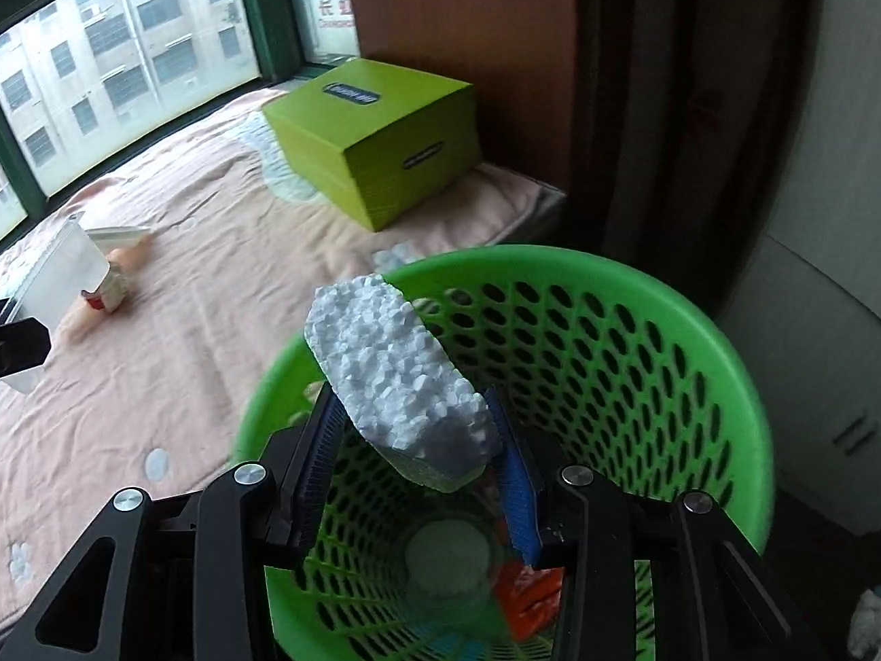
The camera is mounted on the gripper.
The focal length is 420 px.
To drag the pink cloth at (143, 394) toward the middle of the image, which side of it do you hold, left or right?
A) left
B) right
B

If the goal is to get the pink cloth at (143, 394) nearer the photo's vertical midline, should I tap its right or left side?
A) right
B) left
B

